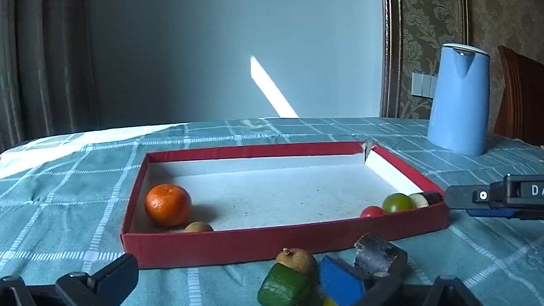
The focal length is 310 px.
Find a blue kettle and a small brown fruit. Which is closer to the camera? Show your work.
Blue kettle: at (460, 98), depth ≈ 48.3 cm
Small brown fruit: at (198, 227), depth ≈ 23.9 cm
Comparison: 23.9 < 48.3
Closer to the camera: small brown fruit
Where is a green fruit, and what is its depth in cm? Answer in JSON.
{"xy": [398, 203], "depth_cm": 26.3}
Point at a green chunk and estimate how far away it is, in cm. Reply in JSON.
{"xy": [285, 291], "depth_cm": 17.4}
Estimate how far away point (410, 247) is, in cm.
24.3
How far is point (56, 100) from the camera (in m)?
1.05
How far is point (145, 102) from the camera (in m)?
1.26
